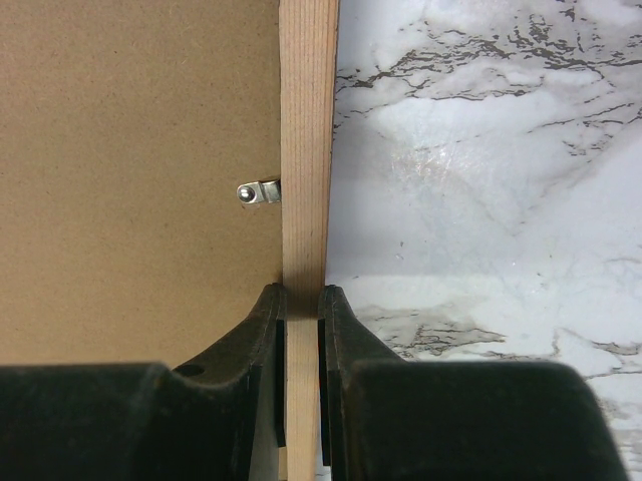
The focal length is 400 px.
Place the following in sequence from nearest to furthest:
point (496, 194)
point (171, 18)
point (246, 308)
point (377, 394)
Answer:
point (377, 394), point (171, 18), point (496, 194), point (246, 308)

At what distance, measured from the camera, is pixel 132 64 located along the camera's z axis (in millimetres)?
122

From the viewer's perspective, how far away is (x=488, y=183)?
0.138 metres

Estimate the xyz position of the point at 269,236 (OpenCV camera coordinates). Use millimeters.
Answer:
(-21, -2, 152)

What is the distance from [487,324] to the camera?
6.78 inches

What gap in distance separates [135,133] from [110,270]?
6.2 cm

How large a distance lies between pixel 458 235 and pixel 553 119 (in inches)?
1.96

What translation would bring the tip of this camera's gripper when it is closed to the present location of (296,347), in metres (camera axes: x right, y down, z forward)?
(-0.005, 0.023, 0.013)

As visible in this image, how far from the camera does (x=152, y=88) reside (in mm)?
125

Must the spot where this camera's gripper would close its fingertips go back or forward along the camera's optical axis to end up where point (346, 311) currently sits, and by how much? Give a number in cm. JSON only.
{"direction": "back", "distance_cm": 3.7}

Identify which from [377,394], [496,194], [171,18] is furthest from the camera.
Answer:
[496,194]

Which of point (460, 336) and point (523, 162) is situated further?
point (460, 336)

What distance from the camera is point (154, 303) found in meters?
0.170

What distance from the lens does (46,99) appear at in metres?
0.129

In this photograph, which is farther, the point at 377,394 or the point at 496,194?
the point at 496,194

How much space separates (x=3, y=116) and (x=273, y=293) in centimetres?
11.0

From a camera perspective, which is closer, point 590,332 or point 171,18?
point 171,18

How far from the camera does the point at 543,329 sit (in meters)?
0.172

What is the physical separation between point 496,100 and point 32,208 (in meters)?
0.172

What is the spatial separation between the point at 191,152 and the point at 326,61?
0.056m

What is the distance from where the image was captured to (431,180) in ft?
0.456

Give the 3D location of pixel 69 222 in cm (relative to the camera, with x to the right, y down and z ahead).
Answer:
(-9.9, -0.8, 15.2)

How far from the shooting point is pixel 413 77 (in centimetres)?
12.2

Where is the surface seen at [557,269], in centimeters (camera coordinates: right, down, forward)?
(9.3, 1.0, 15.5)

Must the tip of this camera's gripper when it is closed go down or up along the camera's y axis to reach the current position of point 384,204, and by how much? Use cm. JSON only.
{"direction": "up", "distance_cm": 3.3}

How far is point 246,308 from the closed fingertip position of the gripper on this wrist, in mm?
35

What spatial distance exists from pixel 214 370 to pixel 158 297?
0.356ft
